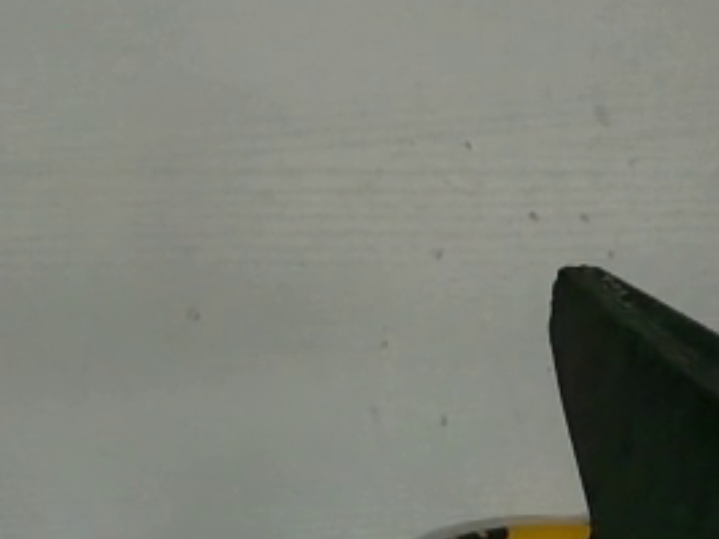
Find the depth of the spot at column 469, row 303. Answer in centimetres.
Roughly 36 centimetres from the viewpoint.

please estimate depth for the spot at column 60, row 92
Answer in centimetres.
About 35 centimetres.

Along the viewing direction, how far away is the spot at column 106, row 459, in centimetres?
Maybe 34 centimetres.

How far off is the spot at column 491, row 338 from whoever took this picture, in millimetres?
Around 364 millimetres.

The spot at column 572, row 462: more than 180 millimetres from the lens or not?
Yep

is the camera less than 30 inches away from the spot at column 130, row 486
Yep

